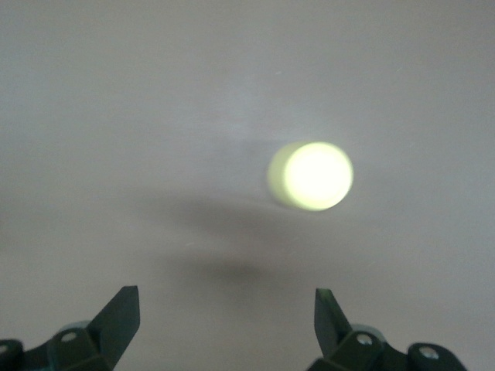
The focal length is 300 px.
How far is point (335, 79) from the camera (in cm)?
32.0
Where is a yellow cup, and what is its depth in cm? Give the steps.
Pixel: (311, 176)
Edge pixels: (310, 142), (310, 210)
Size in the image = 210 - 142 = 68 px
True size ≈ 5.6 cm
Depth = focal length · true size / size in the image = 300 · 5.6 / 68 = 24.7 cm
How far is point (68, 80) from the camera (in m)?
0.323
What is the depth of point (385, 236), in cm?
32.8
